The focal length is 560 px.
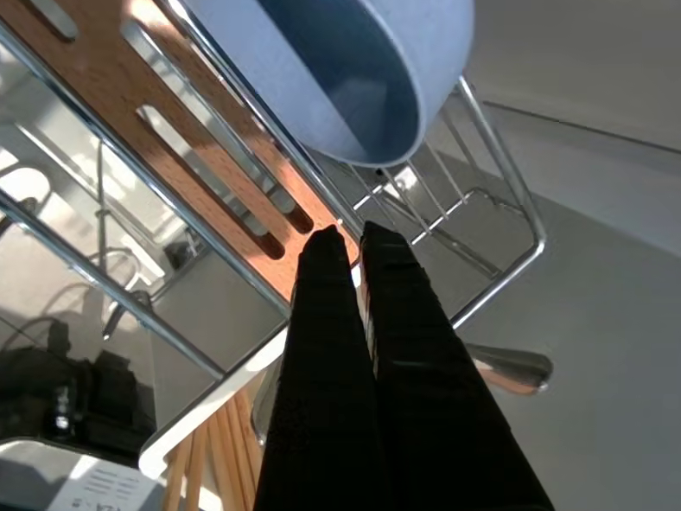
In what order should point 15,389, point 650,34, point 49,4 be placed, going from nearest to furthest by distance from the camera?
point 49,4 → point 650,34 → point 15,389

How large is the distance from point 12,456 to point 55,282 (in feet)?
0.848

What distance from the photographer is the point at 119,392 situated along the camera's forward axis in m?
0.741

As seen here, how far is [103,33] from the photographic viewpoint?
18.9cm

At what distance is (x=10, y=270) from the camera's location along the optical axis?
0.723 meters

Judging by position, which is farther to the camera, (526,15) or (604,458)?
(526,15)

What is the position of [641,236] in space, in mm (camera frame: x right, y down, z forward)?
(158, -10, 305)

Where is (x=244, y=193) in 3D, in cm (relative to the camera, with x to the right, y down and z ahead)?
(-4.0, -2.6, 22.9)

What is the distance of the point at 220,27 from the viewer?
8.32 inches

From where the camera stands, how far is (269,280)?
0.245 meters

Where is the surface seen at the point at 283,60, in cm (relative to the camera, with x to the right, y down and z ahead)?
(-2.4, -7.9, 22.9)

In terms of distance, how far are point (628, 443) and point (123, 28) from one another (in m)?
0.243

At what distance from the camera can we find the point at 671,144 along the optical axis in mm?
325

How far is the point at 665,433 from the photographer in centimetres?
21.8

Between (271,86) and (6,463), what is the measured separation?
1.815 ft

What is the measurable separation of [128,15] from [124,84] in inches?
0.89

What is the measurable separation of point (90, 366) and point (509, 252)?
678 mm

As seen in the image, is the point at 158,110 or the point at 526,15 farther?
the point at 526,15

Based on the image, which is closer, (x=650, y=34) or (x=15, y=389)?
(x=650, y=34)

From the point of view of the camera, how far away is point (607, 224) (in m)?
0.324

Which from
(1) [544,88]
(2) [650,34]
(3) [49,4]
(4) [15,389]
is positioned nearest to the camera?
(3) [49,4]

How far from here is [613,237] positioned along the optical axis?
0.313 m

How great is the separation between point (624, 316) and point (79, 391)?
642 mm
